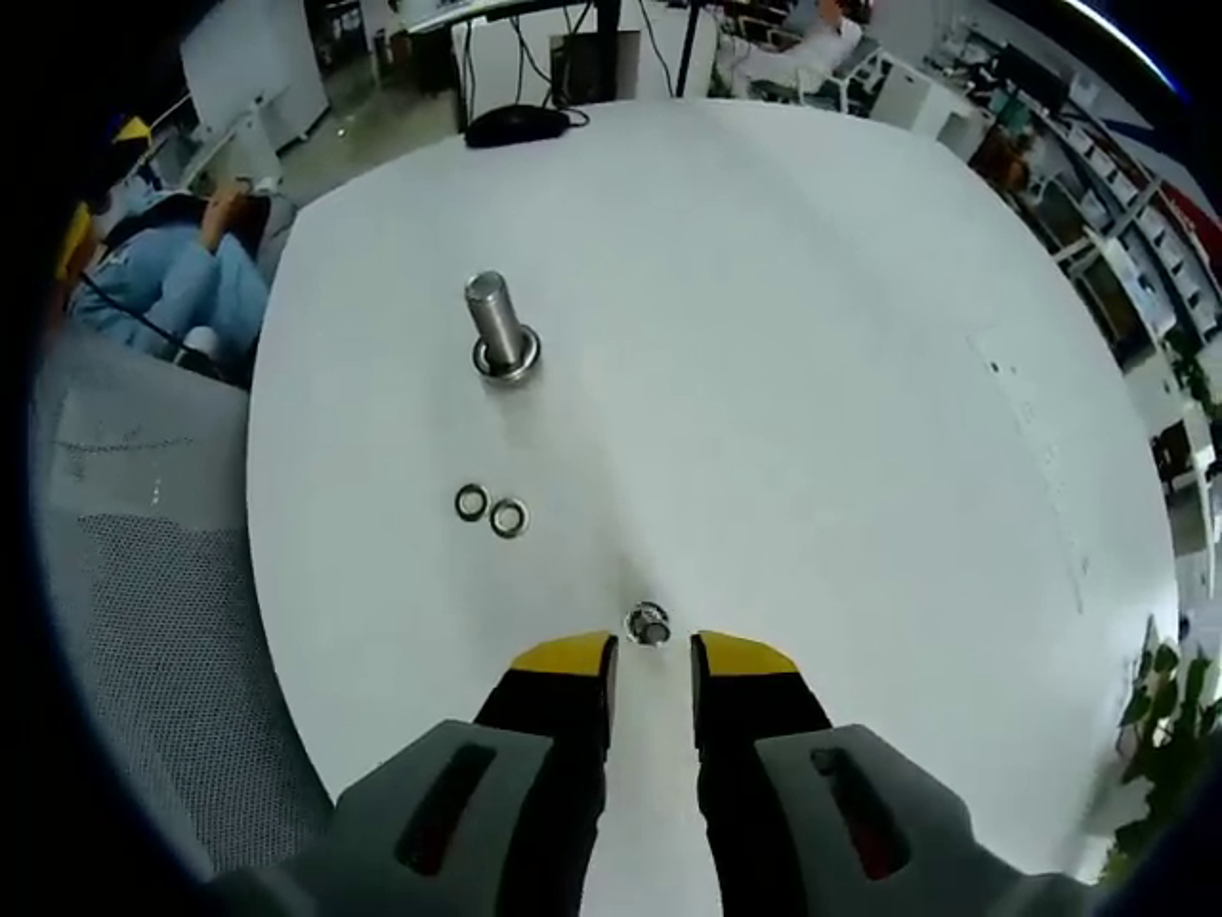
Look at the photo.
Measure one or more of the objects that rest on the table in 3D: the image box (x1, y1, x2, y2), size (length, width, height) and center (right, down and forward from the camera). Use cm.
- silver metal bolt: [464, 271, 540, 384], [3.5, 2.7, 6.7], [-5.6, -5.9, 18.7] cm

